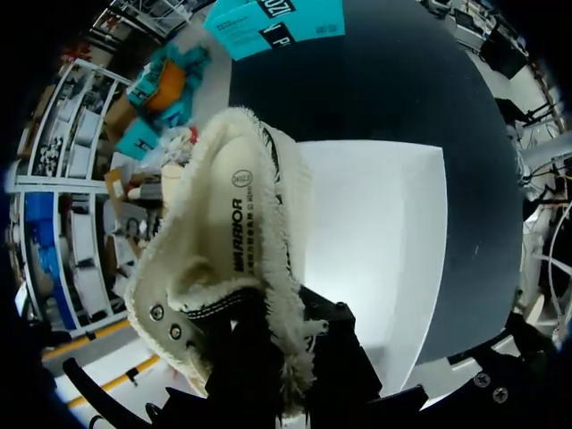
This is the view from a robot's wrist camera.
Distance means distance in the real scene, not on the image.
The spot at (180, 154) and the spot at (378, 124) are 134.0 cm apart.
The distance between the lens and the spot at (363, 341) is 28.7 cm.
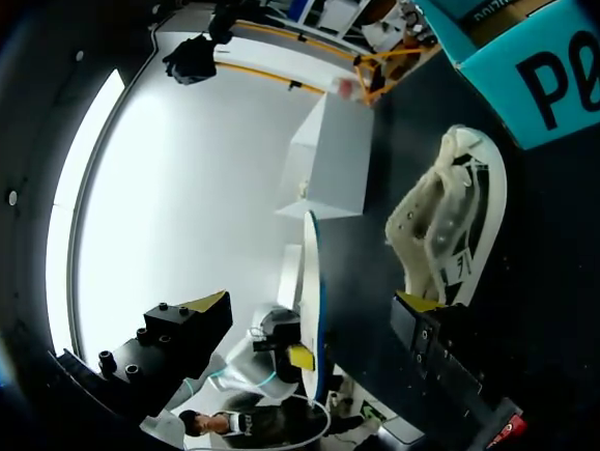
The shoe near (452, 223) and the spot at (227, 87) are 214.6 cm apart.
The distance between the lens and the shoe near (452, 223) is 17.8 cm.
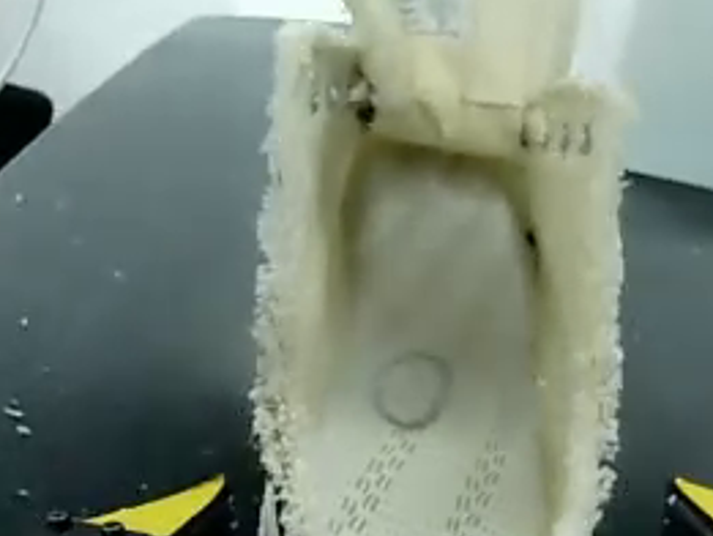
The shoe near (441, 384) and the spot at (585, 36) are 34.9 cm apart.
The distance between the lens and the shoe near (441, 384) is 16.8 cm.
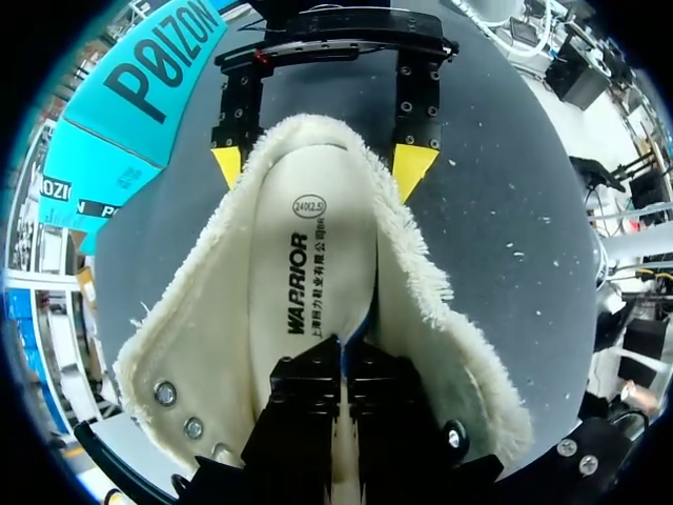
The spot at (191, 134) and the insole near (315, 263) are 21.0 cm apart.
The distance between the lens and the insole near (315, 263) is 10.0 cm.
